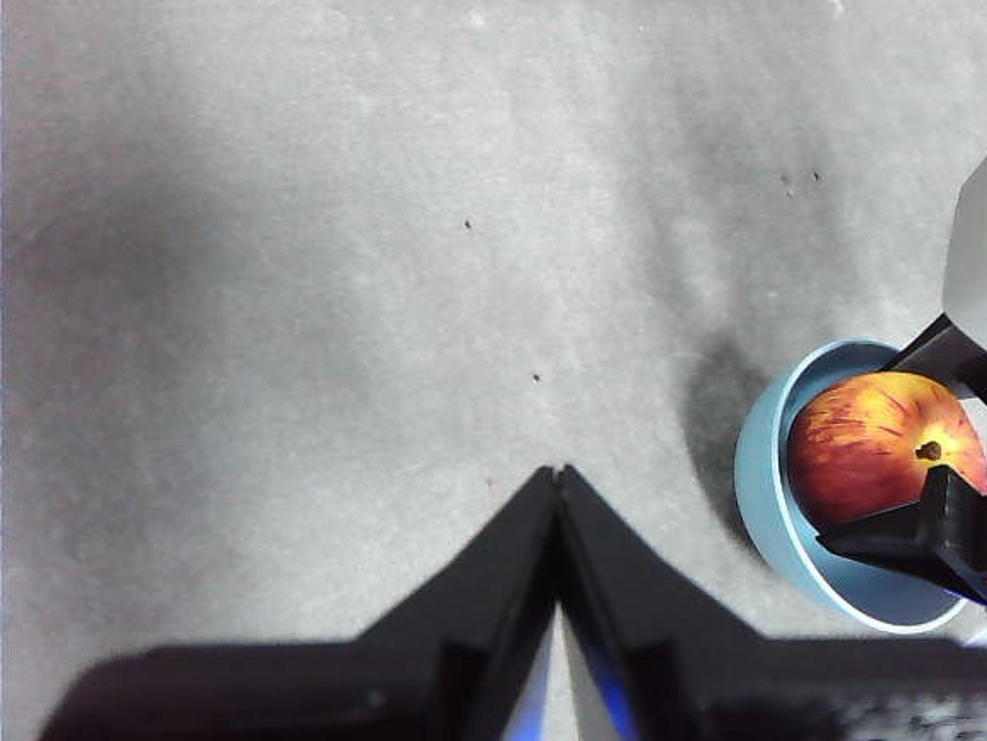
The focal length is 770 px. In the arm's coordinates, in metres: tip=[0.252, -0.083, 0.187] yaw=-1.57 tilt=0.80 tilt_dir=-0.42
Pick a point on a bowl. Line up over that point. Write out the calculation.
Bowl: at (887, 601)
Spot straight below the gripper: (365, 579)
Offset right in the picture: about 0.211 m
Offset up in the picture: about -0.006 m
Picture right, in the arm's axes = (cos(yaw), sin(yaw)) = (cos(-1.57), sin(-1.57)) = (0.001, -1.000)
Picture up, in the arm's axes = (-sin(yaw), cos(yaw)) = (1.000, 0.001)
Move = offset right * picture right + offset up * picture up = 0.211 * (0.001, -1.000) + (-0.006) * (1.000, 0.001) = (-0.006, -0.211) m
New position = tip + move = (0.252, -0.083) + (-0.006, -0.211) = (0.246, -0.294) m
Length of the move = sqrt((-0.006)^2 + (-0.211)^2) = 0.211 m
Lined up before the move (within 0.02 m)? 0.211 >= 0.02, so no
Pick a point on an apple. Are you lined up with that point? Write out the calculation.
Apple: at (869, 436)
Spot straight below the gripper: (365, 579)
Offset right in the picture: about 0.173 m
Offset up in the picture: about 0.052 m
Picture right, in the arm's axes = (cos(yaw), sin(yaw)) = (cos(-1.57), sin(-1.57)) = (0.001, -1.000)
Picture up, in the arm's axes = (-sin(yaw), cos(yaw)) = (1.000, 0.001)
Move = offset right * picture right + offset up * picture up = 0.173 * (0.001, -1.000) + 0.052 * (1.000, 0.001) = (0.052, -0.173) m
New position = tip + move = (0.252, -0.083) + (0.052, -0.173) = (0.304, -0.256) m
Length of the move = sqrt(0.052^2 + (-0.173)^2) = 0.181 m
Lined up (within 0.02 m)? 0.181 >= 0.02, so no
